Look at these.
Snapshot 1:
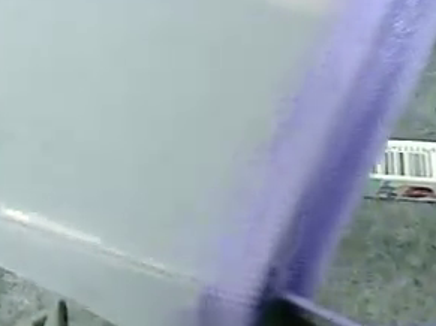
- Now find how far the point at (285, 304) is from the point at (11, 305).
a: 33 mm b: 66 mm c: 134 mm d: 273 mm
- c: 134 mm
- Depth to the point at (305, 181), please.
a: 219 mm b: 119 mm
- b: 119 mm
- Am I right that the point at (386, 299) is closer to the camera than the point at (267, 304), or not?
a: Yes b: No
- b: No
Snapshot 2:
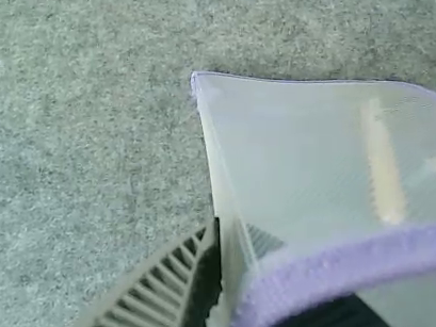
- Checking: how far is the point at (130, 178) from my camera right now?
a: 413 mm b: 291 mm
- b: 291 mm
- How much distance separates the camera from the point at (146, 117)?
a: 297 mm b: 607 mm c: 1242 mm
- a: 297 mm
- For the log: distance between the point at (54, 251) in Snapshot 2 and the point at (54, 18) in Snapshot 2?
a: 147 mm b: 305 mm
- a: 147 mm
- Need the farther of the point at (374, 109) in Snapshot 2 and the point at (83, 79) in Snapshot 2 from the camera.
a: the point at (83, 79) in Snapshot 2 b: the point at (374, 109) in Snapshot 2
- a: the point at (83, 79) in Snapshot 2
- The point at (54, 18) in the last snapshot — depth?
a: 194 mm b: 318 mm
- b: 318 mm
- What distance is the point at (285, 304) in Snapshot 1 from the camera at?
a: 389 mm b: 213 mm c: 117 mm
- c: 117 mm
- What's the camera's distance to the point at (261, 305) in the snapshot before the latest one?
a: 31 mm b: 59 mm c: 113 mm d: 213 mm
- c: 113 mm
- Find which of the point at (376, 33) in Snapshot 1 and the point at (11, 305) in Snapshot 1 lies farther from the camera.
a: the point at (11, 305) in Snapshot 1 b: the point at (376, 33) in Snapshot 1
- a: the point at (11, 305) in Snapshot 1
